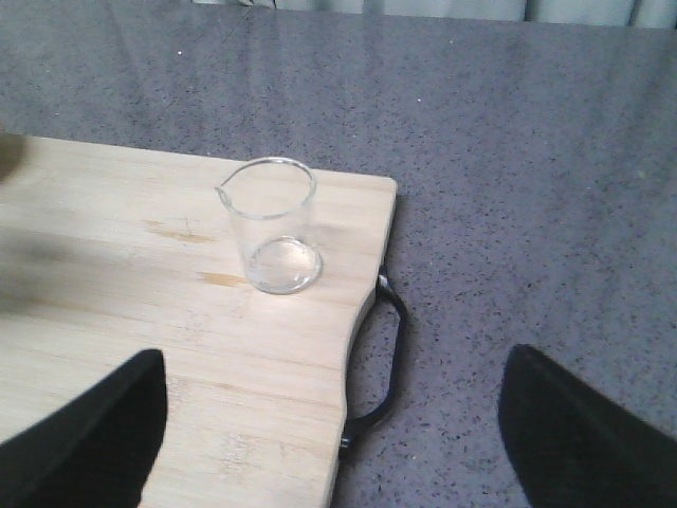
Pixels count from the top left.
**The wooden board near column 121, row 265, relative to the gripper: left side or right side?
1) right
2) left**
2)

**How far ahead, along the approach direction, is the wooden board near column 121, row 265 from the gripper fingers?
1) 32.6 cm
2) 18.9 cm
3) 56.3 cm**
2)

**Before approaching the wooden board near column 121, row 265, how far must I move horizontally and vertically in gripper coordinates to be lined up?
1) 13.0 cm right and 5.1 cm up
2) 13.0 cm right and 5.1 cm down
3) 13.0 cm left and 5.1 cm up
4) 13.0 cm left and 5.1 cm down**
4)

